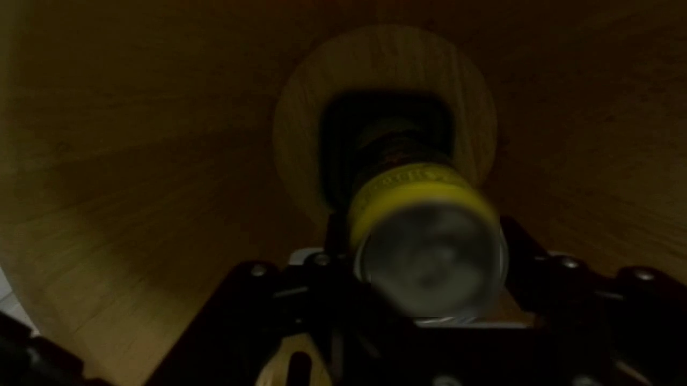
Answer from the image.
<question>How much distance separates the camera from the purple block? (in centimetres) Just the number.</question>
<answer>Purple block not found</answer>
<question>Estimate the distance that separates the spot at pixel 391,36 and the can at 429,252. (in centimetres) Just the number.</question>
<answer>16.1</answer>
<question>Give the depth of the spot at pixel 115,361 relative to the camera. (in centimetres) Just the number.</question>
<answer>17.2</answer>
